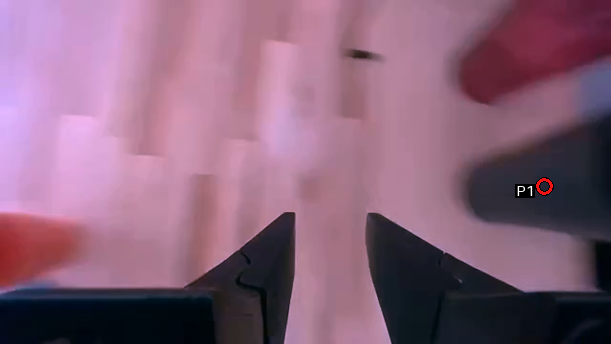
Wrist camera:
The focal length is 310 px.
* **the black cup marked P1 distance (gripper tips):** 0.172 m.
